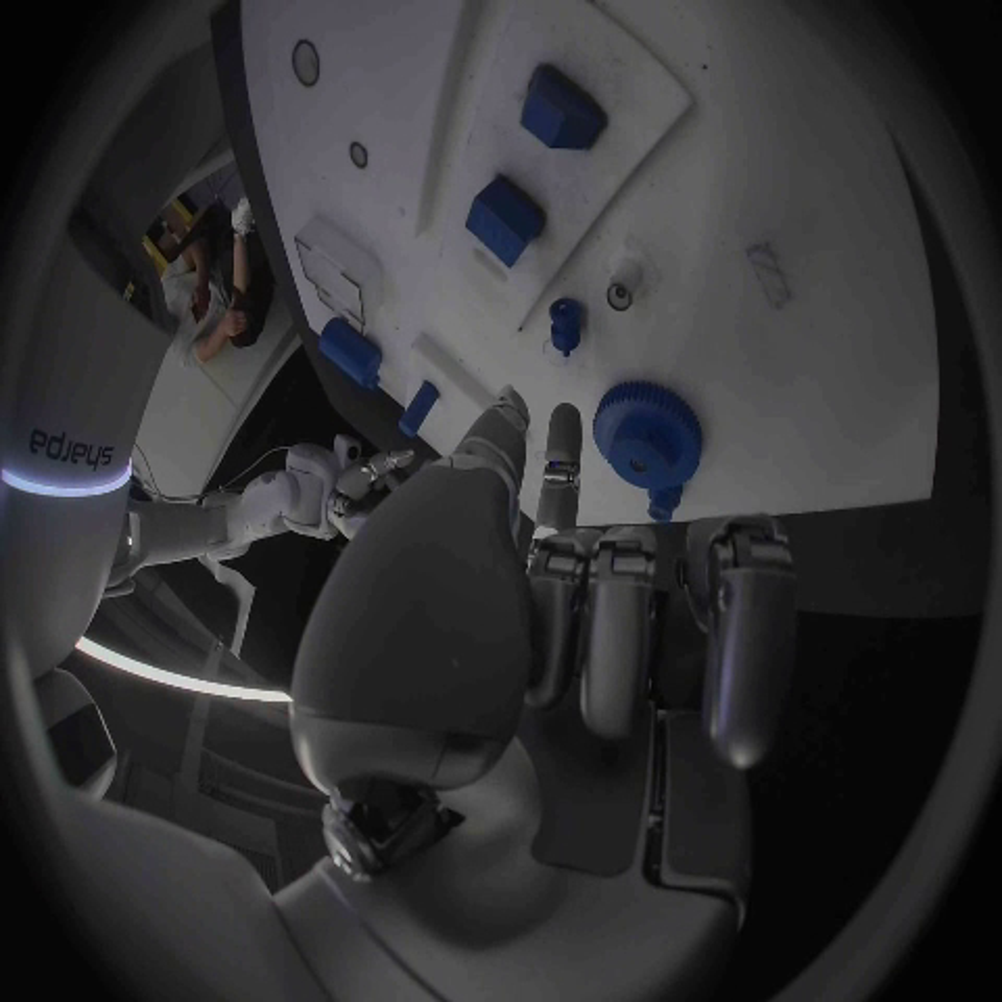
From the image, the width of the blue gear @ (646,433) is estimated at 59 millimeters.
